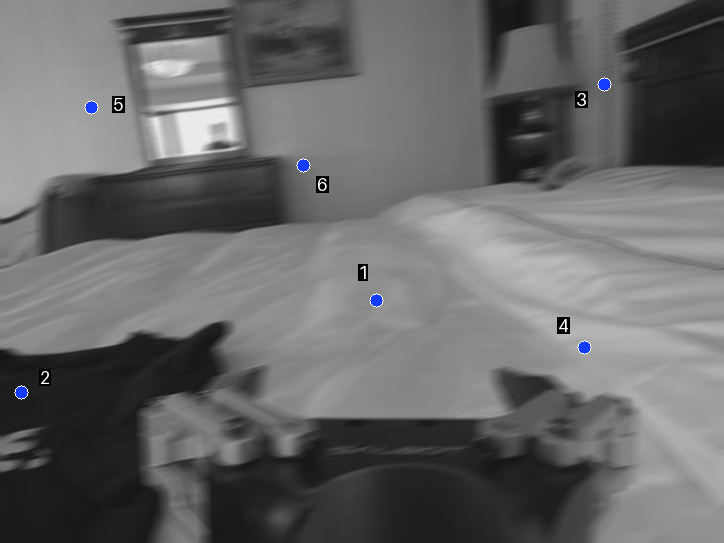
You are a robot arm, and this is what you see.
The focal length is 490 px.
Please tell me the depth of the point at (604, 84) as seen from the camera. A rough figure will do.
roughly 2.1 m
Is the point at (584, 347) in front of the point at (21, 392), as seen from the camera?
yep
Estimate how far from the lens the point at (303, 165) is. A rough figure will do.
roughly 3.6 m
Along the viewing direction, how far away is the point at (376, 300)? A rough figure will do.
roughly 0.7 m
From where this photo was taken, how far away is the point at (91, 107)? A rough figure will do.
roughly 3.4 m
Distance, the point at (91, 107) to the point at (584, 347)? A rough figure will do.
roughly 3.8 m
